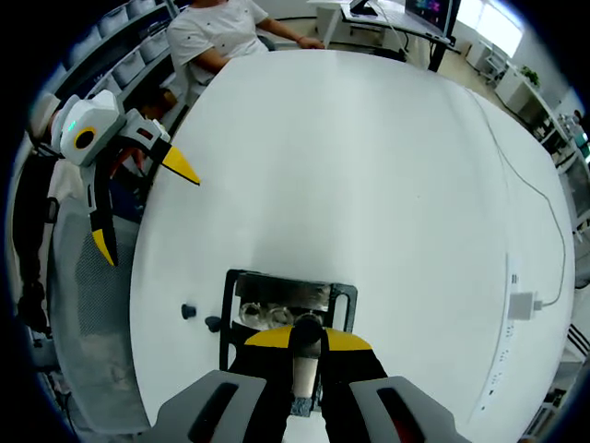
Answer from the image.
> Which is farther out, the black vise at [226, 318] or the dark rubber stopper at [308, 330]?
black vise
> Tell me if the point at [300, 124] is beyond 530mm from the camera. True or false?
False.
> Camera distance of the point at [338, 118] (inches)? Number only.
9.6
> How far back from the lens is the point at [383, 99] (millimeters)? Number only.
252
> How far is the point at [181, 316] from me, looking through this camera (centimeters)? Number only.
19.2
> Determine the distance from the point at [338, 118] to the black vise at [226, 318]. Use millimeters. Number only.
296
